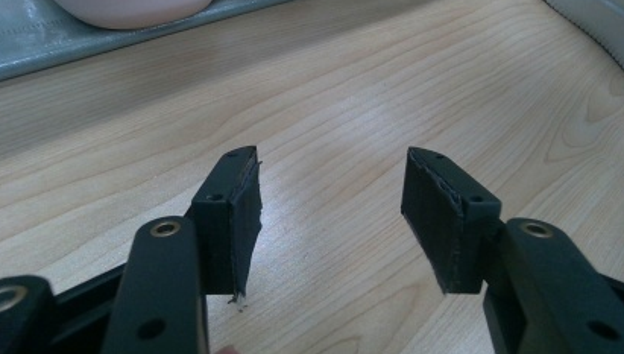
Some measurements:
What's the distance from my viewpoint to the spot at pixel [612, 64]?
30.5 cm.

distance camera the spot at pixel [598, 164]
23.3 cm.

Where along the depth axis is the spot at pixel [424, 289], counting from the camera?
16.0 cm.

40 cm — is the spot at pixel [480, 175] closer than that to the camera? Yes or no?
Yes.

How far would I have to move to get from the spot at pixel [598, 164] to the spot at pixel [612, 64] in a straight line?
14.1 cm.

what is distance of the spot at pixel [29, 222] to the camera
13.6 cm.

